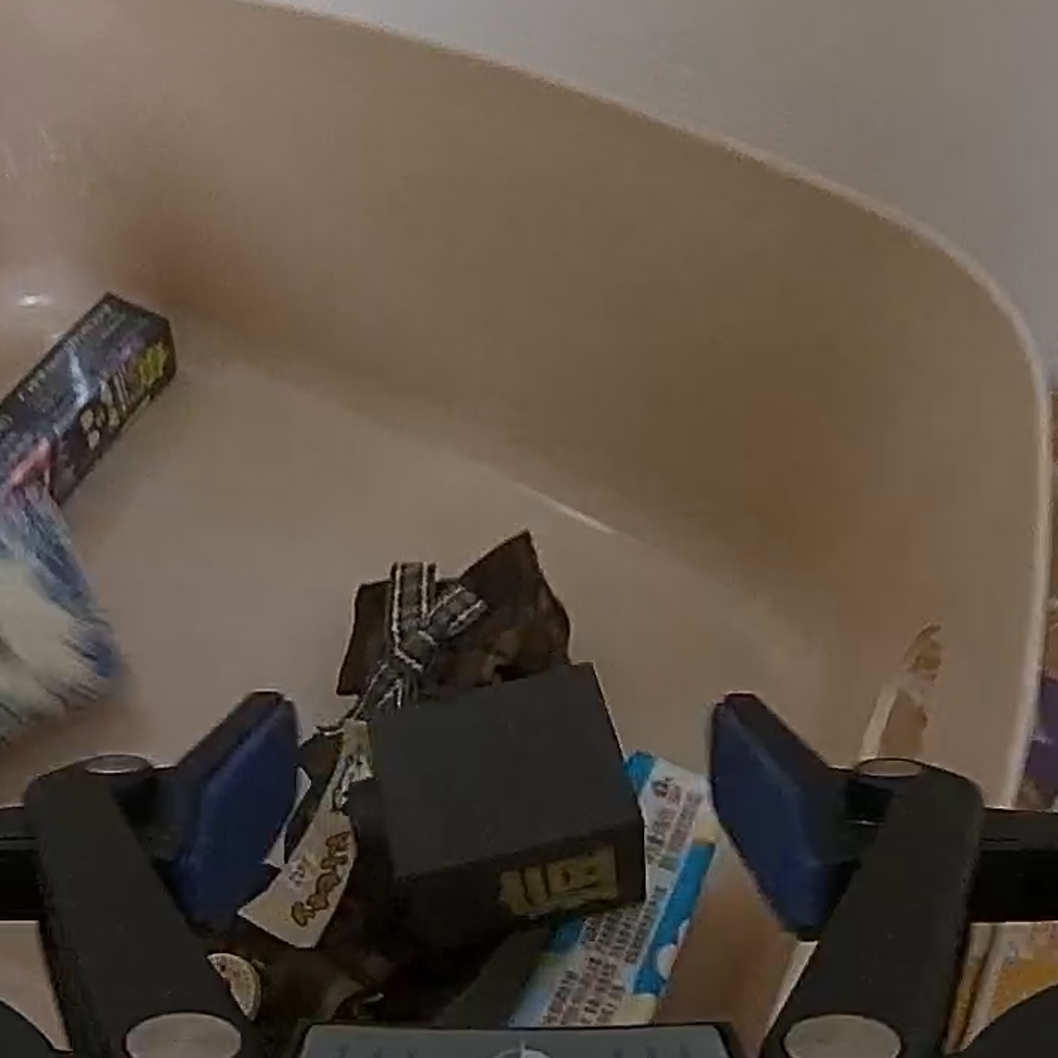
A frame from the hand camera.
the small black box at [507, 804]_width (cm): 3.9
